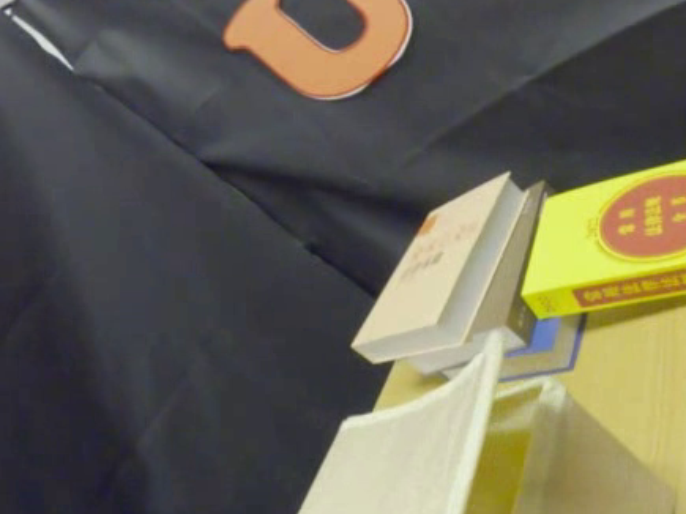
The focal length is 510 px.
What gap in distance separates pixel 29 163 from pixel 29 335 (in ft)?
1.583

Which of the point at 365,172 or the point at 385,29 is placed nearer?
the point at 385,29

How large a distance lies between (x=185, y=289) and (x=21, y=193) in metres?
0.535

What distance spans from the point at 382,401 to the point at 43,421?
2.589 feet

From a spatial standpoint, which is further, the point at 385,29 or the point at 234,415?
the point at 234,415

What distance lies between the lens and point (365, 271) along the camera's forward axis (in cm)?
113.4

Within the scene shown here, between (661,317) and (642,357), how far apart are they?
0.173 ft

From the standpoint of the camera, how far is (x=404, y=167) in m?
0.922

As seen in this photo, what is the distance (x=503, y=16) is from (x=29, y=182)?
42.87 inches

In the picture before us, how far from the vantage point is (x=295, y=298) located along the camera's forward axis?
3.706ft

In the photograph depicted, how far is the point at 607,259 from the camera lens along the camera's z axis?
43.0 cm

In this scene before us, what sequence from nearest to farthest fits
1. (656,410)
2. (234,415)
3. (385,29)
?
(656,410) → (385,29) → (234,415)

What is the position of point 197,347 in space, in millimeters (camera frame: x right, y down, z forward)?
(-323, 213, 1069)

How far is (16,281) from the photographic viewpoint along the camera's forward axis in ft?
3.252

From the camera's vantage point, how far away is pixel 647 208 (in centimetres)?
44.6

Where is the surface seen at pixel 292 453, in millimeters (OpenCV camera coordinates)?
(-126, 490, 1049)

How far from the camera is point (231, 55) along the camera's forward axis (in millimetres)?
960

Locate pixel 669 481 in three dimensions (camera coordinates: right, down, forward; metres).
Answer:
(0.226, 0.174, 0.267)

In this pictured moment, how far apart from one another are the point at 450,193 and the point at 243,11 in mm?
591

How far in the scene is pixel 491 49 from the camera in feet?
2.298

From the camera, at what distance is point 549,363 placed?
46.3 centimetres

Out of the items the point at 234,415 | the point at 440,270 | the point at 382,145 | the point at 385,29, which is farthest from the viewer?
the point at 234,415

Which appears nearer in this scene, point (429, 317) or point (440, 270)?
point (429, 317)
